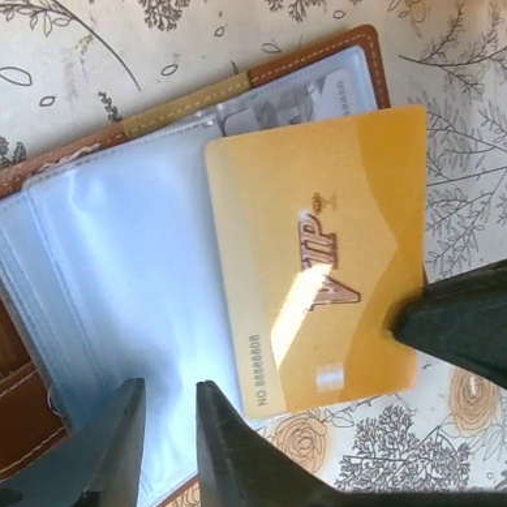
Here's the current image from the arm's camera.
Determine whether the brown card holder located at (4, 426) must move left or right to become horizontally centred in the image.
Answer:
right
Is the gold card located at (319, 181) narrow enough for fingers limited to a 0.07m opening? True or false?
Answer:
True
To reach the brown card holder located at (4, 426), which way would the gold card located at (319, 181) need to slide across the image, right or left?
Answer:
left
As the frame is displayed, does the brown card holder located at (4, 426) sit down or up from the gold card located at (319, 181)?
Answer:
down
